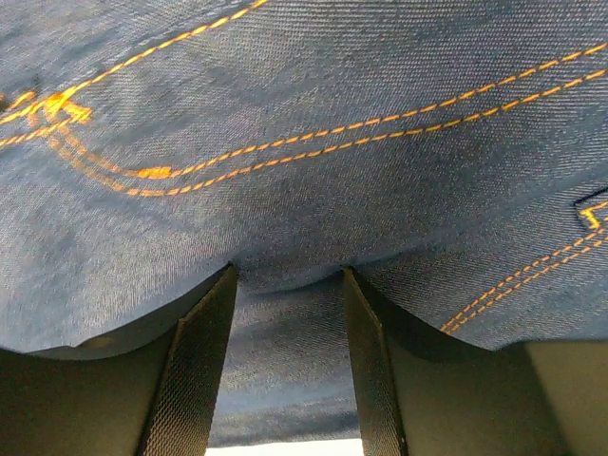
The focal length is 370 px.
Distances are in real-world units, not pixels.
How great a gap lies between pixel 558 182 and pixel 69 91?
0.155 metres

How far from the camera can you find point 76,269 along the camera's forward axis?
0.486 feet

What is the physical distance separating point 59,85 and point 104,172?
2.9cm

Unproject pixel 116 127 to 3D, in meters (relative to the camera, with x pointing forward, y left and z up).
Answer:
(0.117, 0.060, 0.034)

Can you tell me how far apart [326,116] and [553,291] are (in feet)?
0.355

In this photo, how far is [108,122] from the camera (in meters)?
0.116

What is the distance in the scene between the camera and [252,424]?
0.215 meters

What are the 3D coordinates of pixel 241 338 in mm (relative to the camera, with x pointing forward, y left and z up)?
(168, 28, -48)

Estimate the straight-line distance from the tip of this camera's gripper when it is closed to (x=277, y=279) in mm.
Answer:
6

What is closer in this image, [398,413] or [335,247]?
[398,413]

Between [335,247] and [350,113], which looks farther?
[335,247]

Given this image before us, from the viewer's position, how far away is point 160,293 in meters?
0.152

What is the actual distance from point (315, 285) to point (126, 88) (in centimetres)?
9.3

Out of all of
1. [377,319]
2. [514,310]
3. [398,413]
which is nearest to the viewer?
[398,413]

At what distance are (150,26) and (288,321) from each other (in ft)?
0.381

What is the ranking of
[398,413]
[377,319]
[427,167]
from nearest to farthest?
[398,413] < [377,319] < [427,167]

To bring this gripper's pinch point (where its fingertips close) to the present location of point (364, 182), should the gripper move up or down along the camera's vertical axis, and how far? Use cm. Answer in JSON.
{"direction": "up", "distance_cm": 3.3}

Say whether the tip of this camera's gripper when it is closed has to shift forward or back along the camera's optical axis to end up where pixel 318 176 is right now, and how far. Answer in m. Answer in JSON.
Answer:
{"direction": "back", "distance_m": 0.030}

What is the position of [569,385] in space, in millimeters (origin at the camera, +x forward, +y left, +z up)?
(31, -23, -13)

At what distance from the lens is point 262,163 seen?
0.119 m

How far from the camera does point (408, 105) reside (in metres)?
0.107

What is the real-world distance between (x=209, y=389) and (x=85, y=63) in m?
0.103

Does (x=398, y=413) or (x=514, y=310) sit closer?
(x=398, y=413)

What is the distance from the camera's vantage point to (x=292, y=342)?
0.545 feet

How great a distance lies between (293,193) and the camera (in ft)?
0.406

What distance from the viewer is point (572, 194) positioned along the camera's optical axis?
4.75 inches

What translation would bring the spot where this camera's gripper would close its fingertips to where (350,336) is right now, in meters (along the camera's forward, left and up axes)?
(-0.017, -0.023, -0.020)
